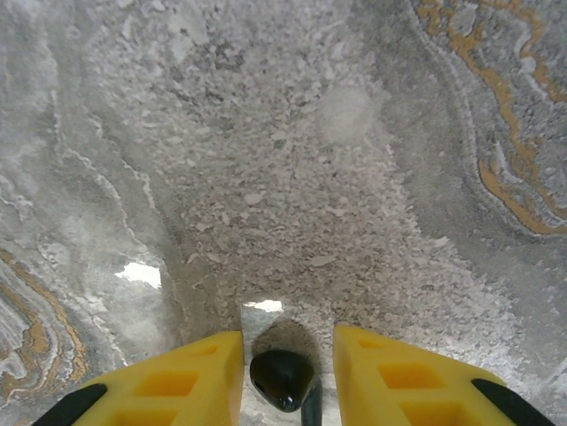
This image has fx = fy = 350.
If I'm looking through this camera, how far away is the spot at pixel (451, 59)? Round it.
About 7 cm.

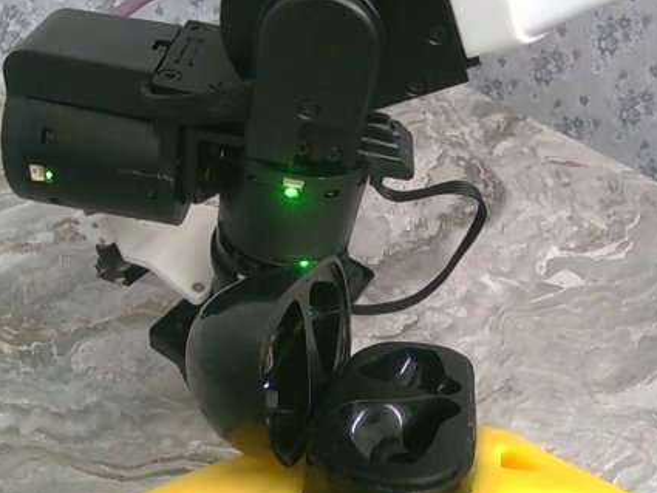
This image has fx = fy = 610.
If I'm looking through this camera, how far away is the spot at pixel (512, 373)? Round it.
About 41 cm.

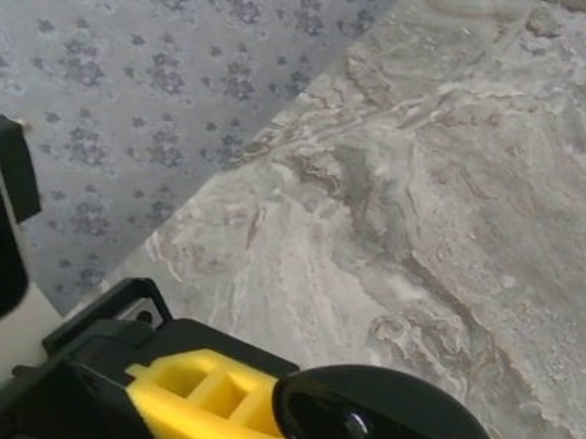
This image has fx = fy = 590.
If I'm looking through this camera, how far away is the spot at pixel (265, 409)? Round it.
About 13 cm.

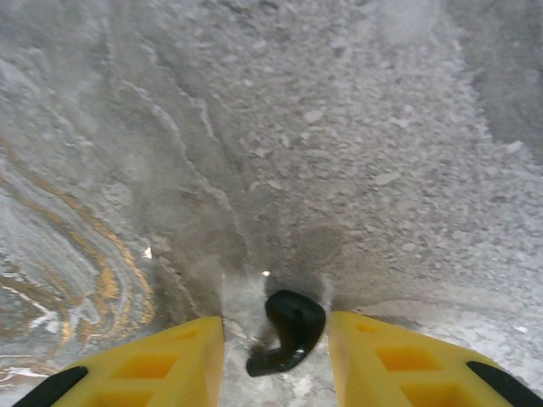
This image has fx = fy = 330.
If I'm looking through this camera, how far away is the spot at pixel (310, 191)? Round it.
About 8 cm.

